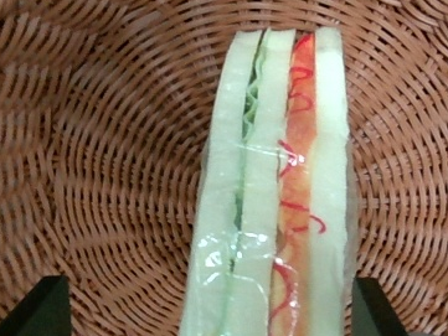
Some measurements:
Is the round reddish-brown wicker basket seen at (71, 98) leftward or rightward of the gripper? Left.
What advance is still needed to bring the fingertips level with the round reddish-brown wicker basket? It's 3.3 inches.
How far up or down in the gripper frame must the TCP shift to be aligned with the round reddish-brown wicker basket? Just 2.2 inches up.
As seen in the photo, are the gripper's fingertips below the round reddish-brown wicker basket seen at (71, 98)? Yes.
